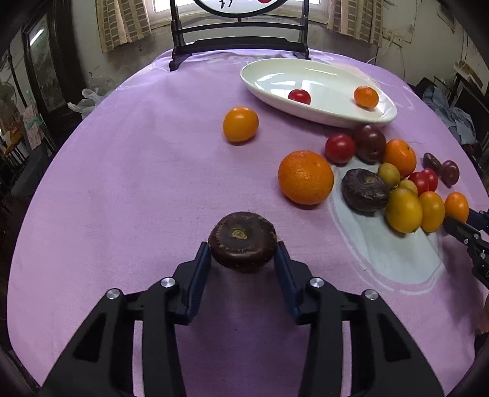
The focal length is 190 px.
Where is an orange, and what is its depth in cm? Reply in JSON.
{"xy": [306, 178], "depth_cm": 12.3}
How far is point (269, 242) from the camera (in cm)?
11.0
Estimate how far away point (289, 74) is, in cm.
28.9
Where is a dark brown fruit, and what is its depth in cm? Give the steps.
Location: (243, 239)
Edge pixels: (214, 228), (273, 254)
Size in pixels = √((273 − 214)² + (254 − 228)²) = 64 px
Physical size ≈ 4.0 cm
Depth = focal length × physical size ÷ size in pixels = 190 × 4.0 ÷ 64 = 11.9 cm
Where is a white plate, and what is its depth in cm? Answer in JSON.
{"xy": [270, 79], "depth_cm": 27.2}
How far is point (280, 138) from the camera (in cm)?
19.1
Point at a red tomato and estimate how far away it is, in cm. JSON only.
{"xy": [340, 146], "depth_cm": 15.5}
